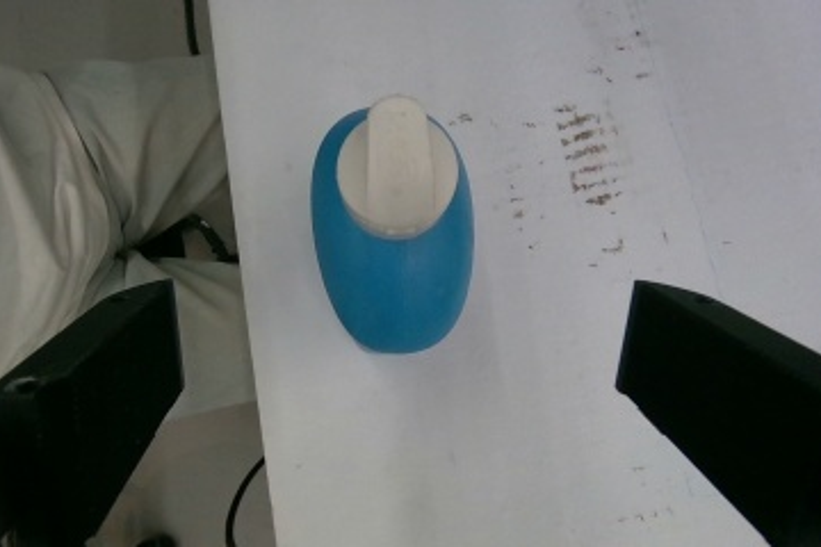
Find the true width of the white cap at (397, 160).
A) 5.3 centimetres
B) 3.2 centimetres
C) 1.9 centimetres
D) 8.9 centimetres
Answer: B
